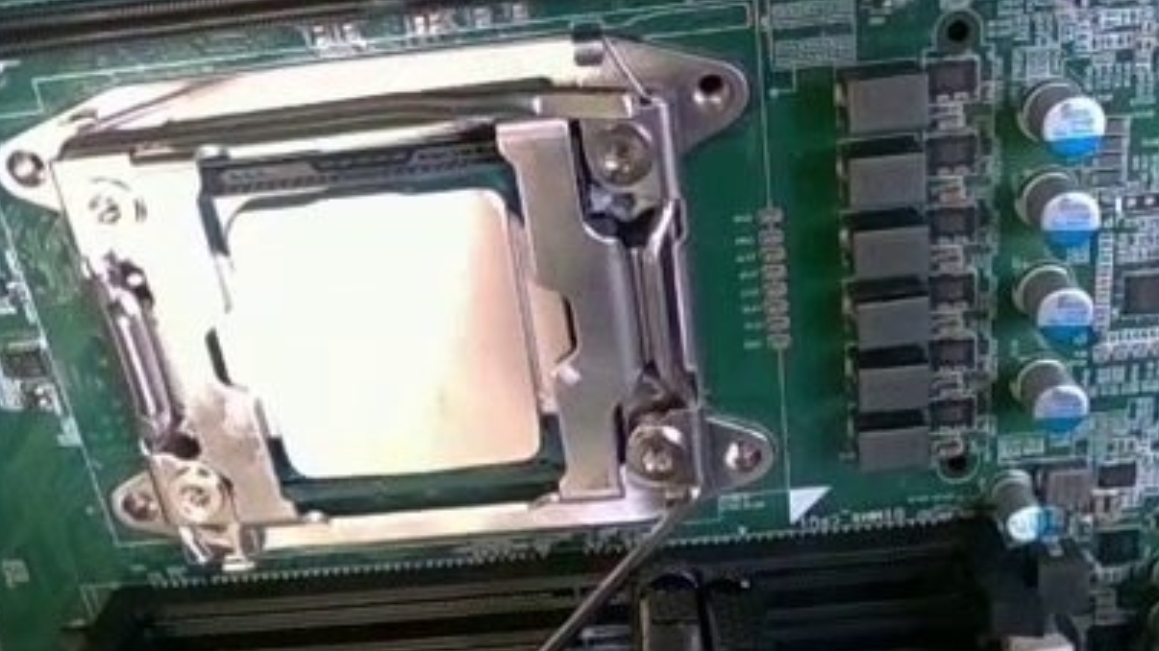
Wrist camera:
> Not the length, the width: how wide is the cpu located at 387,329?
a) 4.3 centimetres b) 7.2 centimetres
a
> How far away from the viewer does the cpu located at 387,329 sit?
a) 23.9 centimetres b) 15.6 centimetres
b
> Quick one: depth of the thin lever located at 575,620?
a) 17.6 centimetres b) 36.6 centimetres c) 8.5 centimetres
a
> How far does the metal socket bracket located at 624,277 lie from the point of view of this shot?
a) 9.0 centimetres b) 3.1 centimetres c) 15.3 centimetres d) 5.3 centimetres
c
